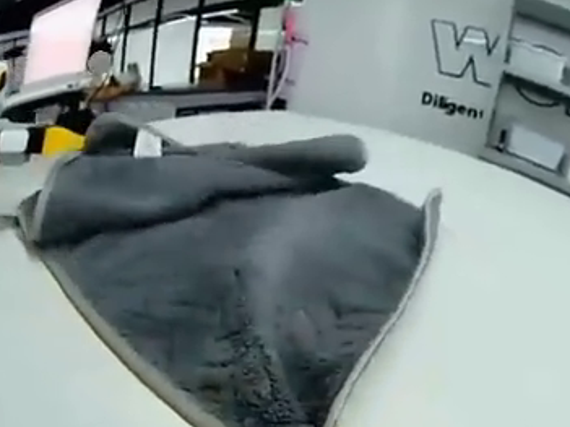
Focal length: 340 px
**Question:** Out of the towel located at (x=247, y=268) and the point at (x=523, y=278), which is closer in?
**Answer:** towel located at (x=247, y=268)

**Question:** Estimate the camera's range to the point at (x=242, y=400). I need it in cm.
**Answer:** 12.2

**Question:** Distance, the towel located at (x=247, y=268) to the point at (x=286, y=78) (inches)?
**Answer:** 112.3

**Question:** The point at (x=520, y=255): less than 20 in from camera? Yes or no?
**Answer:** Yes

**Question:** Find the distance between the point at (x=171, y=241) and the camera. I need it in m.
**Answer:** 0.239

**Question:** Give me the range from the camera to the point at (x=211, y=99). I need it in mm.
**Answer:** 2500

